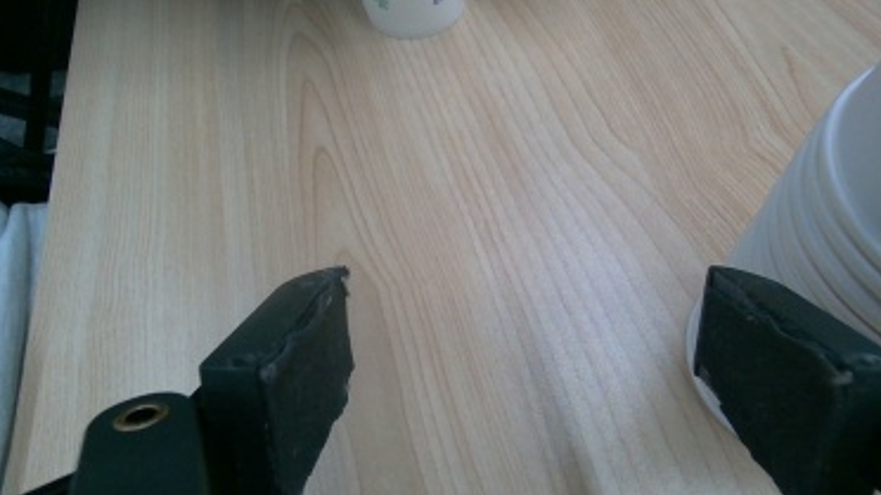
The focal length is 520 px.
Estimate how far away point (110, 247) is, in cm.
21.8
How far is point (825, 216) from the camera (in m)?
0.099
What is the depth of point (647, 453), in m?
0.163
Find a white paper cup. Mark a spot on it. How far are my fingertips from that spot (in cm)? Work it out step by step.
Where the fingertips would meet: pixel (522, 301), depth ≈ 11.2 cm
White paper cup: pixel (410, 13), depth ≈ 26.4 cm
Forward = object depth − fingertip depth = 26.4 − 11.2 = 15.2 cm
Right of the fingertips ≈ -4.5 cm
Down from the fingertips ≈ -14.0 cm
Distance = √(forward² + right² + down²) = √(15.2² + (-4.5)² + (-14.0)²) = 21.1 cm
